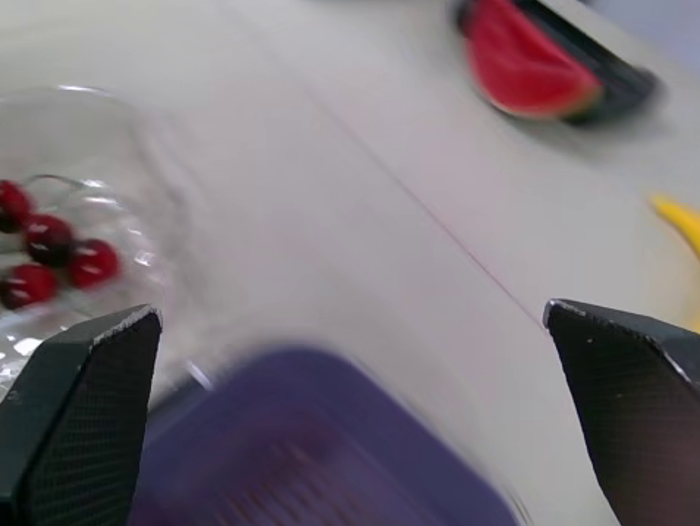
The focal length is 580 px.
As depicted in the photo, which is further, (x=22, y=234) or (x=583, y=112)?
(x=583, y=112)

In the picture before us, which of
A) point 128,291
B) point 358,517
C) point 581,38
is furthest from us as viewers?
point 581,38

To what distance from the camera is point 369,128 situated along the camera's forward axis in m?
0.464

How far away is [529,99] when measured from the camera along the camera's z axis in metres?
0.483

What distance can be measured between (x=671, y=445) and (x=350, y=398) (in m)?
0.193

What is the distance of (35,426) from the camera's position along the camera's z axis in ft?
0.191

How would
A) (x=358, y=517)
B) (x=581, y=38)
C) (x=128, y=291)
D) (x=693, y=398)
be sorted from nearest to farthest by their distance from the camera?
(x=693, y=398) → (x=358, y=517) → (x=128, y=291) → (x=581, y=38)

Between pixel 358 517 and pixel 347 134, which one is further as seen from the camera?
pixel 347 134

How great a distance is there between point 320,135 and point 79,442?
1.315ft

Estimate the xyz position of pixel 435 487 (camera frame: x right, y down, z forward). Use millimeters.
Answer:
(36, 96, 248)

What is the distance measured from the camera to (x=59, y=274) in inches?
12.52

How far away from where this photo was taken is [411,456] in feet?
0.819

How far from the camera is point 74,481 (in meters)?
0.062

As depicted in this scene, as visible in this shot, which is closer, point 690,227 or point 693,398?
point 693,398

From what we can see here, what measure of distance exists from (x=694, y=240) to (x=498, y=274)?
148mm

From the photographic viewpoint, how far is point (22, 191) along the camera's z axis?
336 mm

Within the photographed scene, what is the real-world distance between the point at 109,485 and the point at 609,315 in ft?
0.248

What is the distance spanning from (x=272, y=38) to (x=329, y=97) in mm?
94

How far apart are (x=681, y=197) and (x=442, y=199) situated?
0.197m

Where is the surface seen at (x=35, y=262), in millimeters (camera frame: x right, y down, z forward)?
(-179, 0, 314)

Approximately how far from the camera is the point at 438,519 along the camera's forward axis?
0.255 meters

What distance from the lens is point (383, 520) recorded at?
26.0 cm

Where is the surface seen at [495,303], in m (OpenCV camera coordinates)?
(0.091, 0.026, 0.372)
